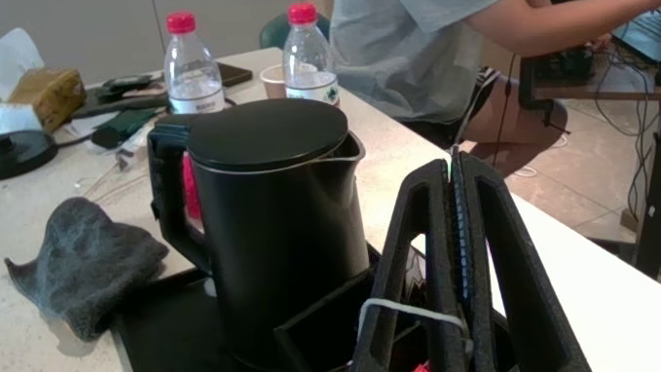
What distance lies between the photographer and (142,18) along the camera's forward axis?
7.002 ft

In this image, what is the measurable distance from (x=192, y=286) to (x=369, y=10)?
0.740m

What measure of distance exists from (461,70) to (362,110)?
14.99 inches

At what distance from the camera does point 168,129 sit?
516 mm

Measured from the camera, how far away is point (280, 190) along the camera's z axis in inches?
17.05

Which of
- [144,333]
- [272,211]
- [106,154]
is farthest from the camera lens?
[106,154]

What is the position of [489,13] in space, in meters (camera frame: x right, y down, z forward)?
(0.269, -0.290, 1.040)

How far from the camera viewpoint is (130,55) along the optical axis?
7.092 feet

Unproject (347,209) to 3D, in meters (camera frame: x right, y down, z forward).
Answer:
(0.014, 0.018, 0.468)

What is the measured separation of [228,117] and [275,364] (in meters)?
0.198

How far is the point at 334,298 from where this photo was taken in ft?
1.544

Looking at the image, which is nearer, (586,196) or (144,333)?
(144,333)

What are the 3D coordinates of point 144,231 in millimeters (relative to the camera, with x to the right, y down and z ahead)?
(-192, 48, 687)

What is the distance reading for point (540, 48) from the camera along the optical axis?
41.51 inches

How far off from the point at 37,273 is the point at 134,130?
0.342 meters

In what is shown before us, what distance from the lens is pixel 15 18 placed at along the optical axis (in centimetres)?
199.9

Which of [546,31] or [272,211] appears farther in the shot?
[546,31]

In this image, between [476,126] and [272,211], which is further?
[476,126]

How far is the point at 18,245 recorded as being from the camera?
29.56 inches

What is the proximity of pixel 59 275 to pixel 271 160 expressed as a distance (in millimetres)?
327

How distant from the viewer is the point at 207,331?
22.31 inches

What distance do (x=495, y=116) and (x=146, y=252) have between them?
3.488 feet

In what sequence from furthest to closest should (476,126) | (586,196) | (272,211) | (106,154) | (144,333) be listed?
(586,196) → (476,126) → (106,154) → (144,333) → (272,211)
